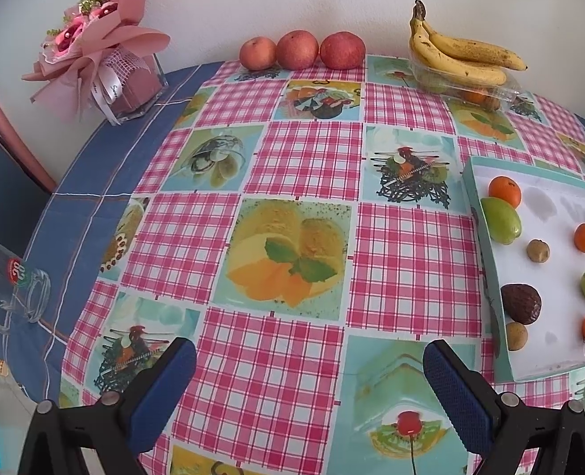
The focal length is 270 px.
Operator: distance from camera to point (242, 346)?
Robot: Around 0.209m
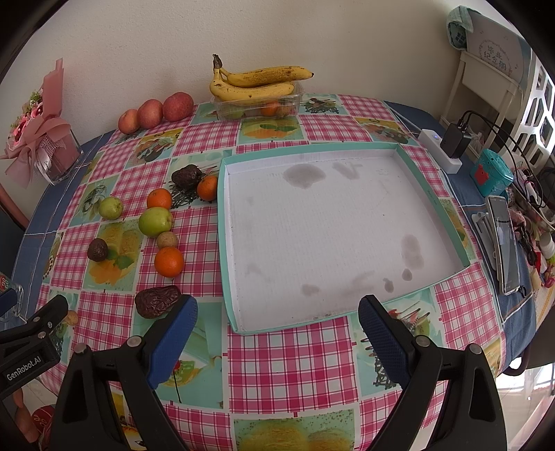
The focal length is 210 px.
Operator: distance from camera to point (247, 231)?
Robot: Around 0.249m
